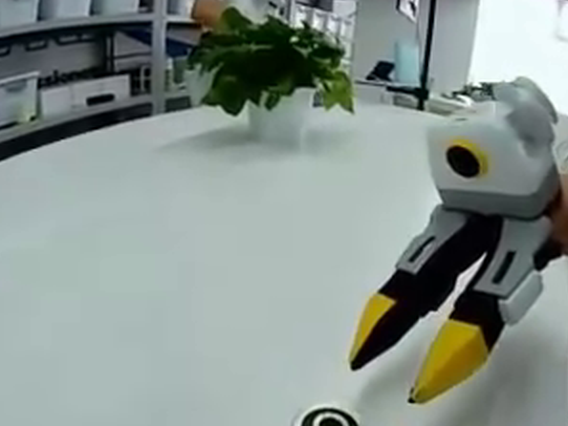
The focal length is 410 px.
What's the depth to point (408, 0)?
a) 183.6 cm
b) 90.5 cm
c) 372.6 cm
a

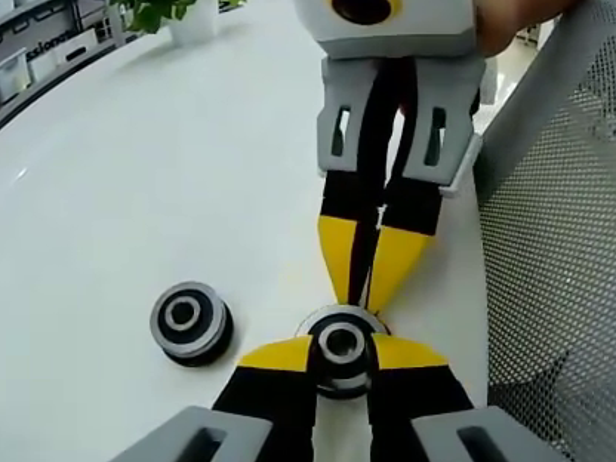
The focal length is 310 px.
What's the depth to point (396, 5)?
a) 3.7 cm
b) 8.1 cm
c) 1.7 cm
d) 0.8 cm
b

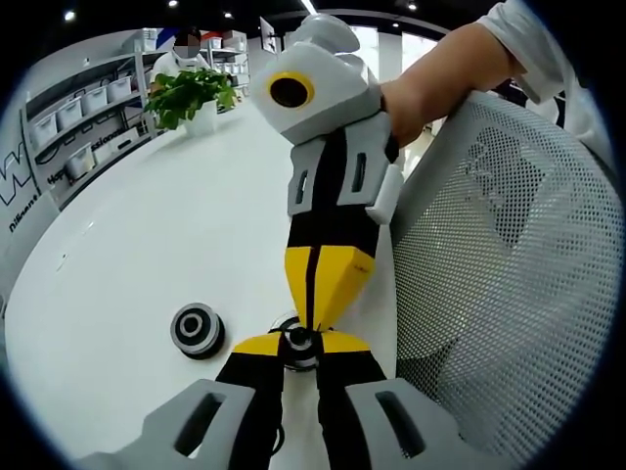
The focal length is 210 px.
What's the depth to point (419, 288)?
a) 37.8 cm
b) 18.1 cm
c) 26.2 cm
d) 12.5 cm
b

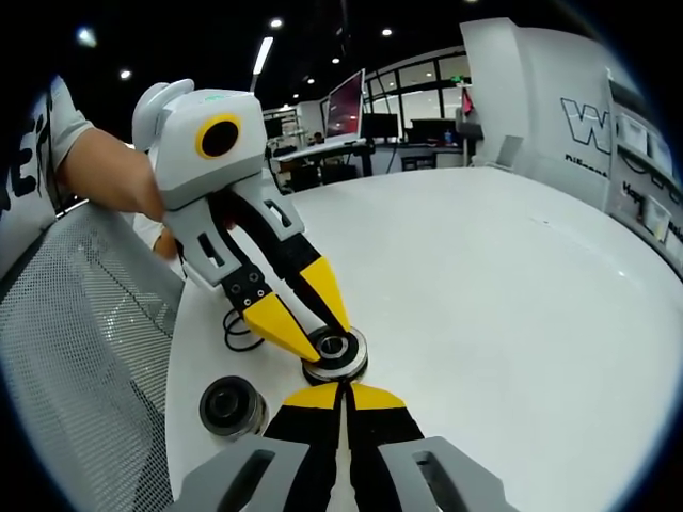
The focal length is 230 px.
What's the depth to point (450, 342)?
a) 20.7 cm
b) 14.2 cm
b

